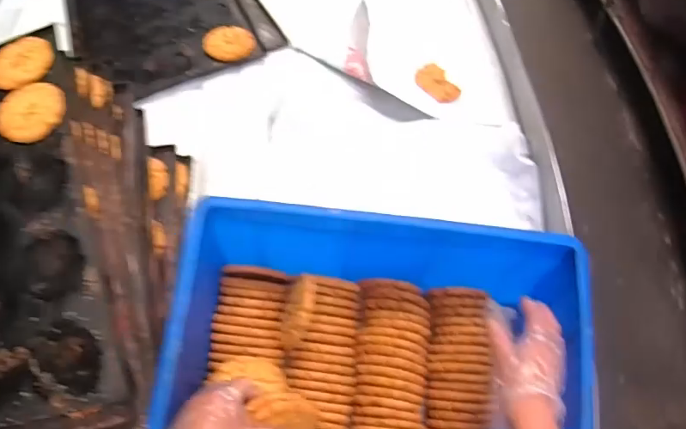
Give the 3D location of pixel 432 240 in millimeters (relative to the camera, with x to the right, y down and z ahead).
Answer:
(117, 30, 680)

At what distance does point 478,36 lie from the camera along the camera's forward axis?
1.13 meters

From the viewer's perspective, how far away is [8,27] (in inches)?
39.10

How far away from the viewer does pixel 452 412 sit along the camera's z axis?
666 mm

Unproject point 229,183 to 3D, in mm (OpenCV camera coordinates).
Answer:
(-186, -51, 862)

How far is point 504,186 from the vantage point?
94.0 centimetres

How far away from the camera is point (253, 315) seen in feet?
2.33

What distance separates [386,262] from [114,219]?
0.38 metres

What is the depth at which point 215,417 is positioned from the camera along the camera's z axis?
0.46m

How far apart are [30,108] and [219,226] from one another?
31.8 cm

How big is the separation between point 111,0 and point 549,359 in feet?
3.89

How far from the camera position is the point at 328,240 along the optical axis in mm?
710

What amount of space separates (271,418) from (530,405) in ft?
0.90

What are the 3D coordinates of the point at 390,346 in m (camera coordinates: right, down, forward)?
(0.068, 0.172, 0.697)

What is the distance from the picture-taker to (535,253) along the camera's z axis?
0.69m

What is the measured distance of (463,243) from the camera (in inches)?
27.18
